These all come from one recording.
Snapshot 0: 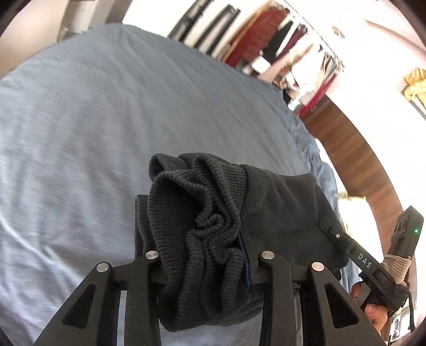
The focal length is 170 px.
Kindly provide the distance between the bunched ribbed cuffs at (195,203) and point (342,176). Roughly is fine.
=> 54 in.
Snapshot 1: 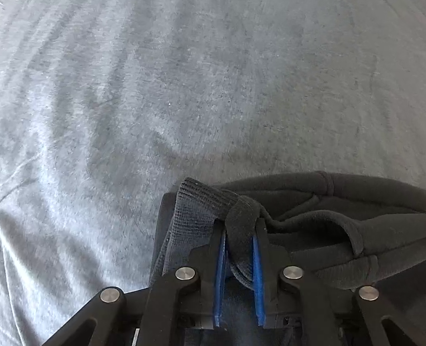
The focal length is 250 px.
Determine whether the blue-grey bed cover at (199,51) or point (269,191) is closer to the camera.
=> Point (269,191).
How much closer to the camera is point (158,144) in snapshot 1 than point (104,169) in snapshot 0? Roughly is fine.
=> 2 in.
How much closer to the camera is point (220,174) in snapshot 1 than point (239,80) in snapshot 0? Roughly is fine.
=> 31 in.
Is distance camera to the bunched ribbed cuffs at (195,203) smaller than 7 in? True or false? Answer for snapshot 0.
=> True.
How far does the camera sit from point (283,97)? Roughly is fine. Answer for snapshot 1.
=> 8 in.
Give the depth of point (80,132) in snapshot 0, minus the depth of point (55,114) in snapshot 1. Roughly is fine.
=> 2 in.
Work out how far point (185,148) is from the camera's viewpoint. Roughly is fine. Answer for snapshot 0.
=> 14 in.
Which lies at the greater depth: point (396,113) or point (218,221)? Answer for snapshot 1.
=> Point (396,113).
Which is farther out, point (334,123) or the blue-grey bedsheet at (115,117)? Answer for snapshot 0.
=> Point (334,123).
